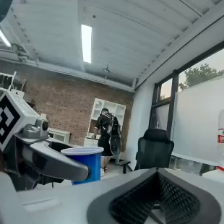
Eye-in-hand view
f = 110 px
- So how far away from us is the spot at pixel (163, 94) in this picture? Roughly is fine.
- 2.5 metres
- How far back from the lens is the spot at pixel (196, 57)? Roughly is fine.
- 1.4 metres
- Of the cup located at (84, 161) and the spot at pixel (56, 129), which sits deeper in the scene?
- The spot at pixel (56, 129)
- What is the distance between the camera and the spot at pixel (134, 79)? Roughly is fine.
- 3.6 metres
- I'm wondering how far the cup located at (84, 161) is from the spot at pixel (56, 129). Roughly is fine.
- 3.8 metres
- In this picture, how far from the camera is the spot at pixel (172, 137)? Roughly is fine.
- 1.8 metres
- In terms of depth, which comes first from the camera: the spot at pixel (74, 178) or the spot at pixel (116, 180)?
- The spot at pixel (116, 180)
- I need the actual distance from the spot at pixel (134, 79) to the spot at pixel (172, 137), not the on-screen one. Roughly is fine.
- 2.4 metres
